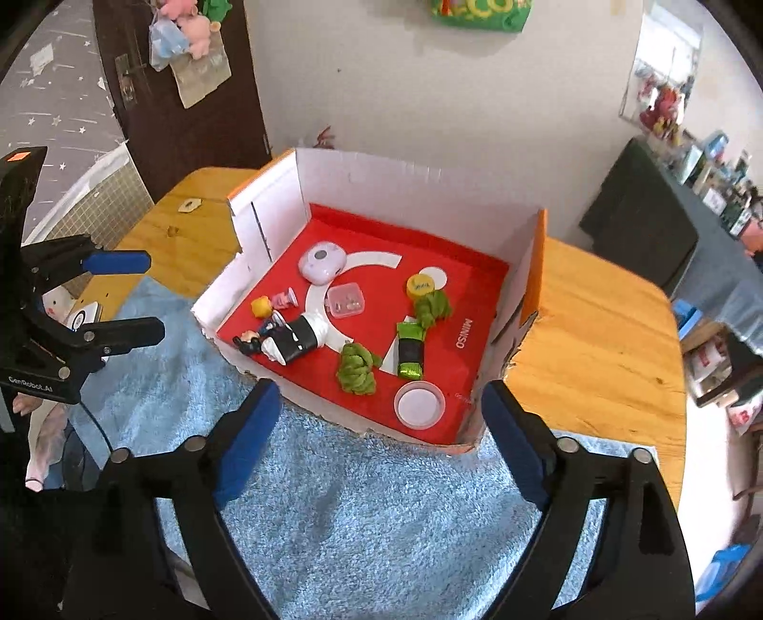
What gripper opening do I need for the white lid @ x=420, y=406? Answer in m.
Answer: About 0.039 m
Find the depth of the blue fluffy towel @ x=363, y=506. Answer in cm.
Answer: About 18.6 cm
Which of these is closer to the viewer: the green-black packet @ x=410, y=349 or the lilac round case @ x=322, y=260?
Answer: The green-black packet
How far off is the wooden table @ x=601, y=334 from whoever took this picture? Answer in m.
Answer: About 0.260 m
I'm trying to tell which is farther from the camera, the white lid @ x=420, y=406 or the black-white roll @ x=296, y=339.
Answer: The black-white roll
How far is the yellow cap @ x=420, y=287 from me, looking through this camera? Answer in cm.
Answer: About 28.6 cm
